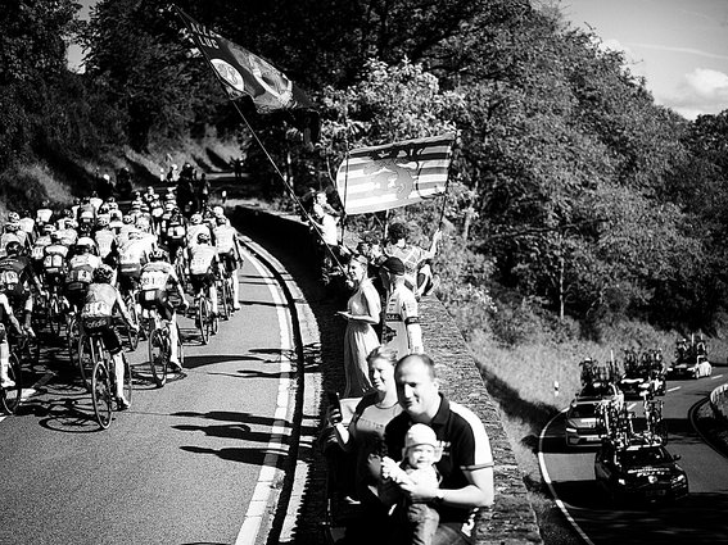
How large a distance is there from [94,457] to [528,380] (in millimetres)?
41279

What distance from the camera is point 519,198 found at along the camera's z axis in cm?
4443

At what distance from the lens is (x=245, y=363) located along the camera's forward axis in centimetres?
1590

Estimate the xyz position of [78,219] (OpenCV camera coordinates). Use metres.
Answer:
(-6.60, -1.22, 22.06)

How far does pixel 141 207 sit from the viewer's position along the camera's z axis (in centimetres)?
2312

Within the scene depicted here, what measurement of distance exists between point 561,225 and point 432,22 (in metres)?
15.0

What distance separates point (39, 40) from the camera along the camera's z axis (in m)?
38.2

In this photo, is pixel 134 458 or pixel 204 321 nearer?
pixel 134 458

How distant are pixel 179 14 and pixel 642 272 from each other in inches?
1710

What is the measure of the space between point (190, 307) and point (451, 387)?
10994 millimetres

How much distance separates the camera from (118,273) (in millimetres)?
16329

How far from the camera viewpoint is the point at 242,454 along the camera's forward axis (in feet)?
36.2

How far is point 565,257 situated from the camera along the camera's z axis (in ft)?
172

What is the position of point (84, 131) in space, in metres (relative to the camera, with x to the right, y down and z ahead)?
(-16.85, -8.50, 57.35)

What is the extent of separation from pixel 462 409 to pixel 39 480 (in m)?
6.32

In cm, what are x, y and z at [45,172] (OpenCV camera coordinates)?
(-1591, -501, 4760)

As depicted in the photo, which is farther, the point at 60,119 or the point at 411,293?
the point at 60,119

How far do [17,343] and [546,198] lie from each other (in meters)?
32.3

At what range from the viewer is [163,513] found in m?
9.10

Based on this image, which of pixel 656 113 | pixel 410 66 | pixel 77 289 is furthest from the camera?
pixel 656 113

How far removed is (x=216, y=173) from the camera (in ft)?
255

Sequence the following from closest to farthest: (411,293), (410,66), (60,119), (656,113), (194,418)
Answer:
(411,293)
(194,418)
(410,66)
(60,119)
(656,113)
